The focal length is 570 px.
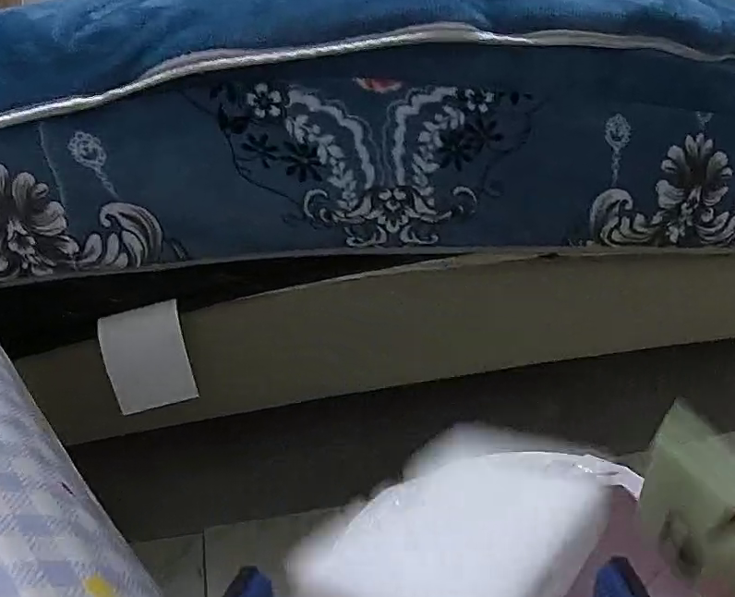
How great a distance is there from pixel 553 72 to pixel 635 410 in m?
0.547

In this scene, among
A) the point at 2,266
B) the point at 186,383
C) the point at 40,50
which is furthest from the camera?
the point at 186,383

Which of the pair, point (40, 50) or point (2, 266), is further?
point (2, 266)

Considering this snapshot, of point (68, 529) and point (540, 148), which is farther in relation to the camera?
point (540, 148)

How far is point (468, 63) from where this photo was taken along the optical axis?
395 millimetres

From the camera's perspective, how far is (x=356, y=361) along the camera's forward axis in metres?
0.587

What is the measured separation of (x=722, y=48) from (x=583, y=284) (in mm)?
296

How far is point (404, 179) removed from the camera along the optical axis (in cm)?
44.4

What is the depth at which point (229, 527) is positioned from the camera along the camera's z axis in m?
0.630

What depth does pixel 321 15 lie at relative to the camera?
365 millimetres

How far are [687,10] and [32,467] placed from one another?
22.06 inches

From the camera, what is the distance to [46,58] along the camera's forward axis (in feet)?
1.083

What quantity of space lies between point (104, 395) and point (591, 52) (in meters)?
0.527

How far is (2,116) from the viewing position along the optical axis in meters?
0.330

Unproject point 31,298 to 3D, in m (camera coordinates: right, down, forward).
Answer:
(-0.303, -0.017, 0.454)

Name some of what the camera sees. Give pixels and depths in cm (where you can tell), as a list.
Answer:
- blue blanket (389, 90): 40.1 cm
- green card (712, 524)
- white foam block (453, 561)

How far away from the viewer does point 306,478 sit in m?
0.685

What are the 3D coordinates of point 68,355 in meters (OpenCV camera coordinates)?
(-0.284, 0.038, 0.487)
